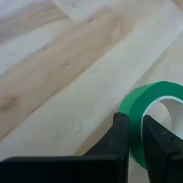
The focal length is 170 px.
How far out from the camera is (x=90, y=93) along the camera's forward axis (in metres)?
0.147

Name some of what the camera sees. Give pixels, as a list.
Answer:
- roll (169,122)

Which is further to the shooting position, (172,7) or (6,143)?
(172,7)

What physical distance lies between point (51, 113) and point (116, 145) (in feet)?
0.267

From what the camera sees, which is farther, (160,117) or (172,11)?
(172,11)

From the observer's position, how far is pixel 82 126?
13.7 centimetres

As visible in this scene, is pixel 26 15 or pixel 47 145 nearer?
pixel 47 145

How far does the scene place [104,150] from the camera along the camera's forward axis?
6.2cm

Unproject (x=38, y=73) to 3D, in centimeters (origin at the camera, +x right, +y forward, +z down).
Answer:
(-4.2, 14.3, -1.5)

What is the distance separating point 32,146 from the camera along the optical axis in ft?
0.414

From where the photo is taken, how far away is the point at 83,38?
16.1 centimetres

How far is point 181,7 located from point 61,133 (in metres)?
0.219

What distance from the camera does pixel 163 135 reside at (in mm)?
70

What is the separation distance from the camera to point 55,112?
0.136m

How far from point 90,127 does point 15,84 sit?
0.067 meters

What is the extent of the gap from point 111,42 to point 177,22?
0.331 feet

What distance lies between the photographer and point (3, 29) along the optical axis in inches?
5.84

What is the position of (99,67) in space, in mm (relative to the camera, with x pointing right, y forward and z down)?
(8, 155, -23)
